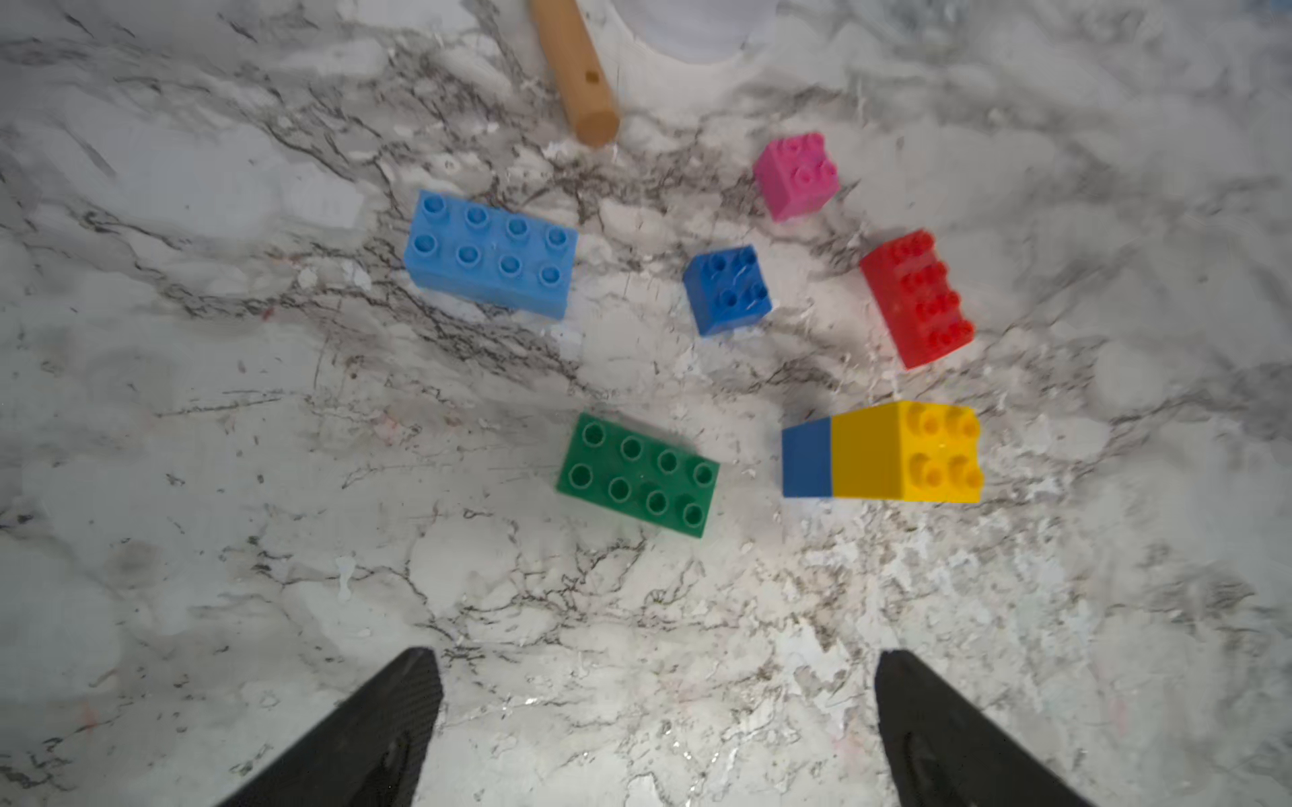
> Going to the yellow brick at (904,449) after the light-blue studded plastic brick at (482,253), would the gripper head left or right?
Right
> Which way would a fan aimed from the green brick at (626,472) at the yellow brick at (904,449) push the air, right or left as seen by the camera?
Right
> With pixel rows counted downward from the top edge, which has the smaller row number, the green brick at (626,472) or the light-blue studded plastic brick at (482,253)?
The light-blue studded plastic brick
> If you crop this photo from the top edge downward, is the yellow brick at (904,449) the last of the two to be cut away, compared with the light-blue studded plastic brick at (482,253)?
Yes
